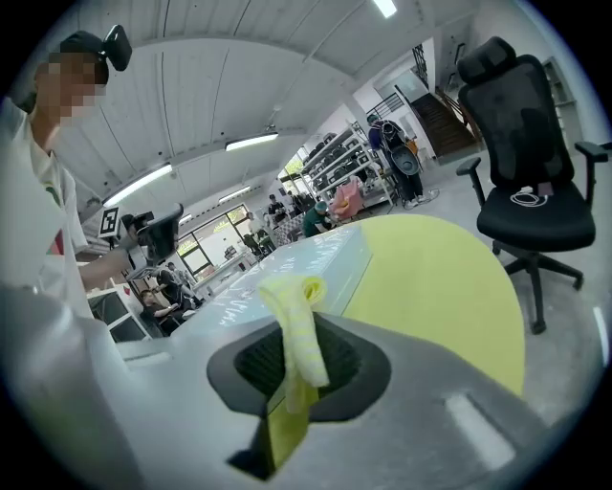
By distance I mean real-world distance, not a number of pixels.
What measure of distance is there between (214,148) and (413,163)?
336.7 centimetres

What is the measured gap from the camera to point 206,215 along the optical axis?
4.704 metres

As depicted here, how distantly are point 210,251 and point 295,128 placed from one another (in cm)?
483.9

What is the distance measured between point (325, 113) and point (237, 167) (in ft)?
8.741

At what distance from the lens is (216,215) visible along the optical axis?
190.56 inches

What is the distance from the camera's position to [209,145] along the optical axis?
7.034 ft

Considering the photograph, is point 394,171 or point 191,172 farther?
point 191,172

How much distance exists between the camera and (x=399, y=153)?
5.622 ft

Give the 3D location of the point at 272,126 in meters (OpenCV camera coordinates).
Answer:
(-0.546, -2.128, 2.270)

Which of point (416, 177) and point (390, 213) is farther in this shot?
point (390, 213)

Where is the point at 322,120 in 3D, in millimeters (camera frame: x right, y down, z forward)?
(538, -3026, 2998)

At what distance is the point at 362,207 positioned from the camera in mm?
2901

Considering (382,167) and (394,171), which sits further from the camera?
(382,167)

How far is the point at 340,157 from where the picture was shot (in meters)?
2.899

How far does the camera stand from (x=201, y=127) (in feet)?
5.475

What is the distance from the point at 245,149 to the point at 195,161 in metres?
1.201

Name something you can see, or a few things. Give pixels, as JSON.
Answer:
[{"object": "black office chair", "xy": [530, 144]}, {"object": "cloth", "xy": [296, 321]}, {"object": "table", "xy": [439, 288]}]

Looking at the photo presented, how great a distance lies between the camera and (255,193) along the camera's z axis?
5.363 metres
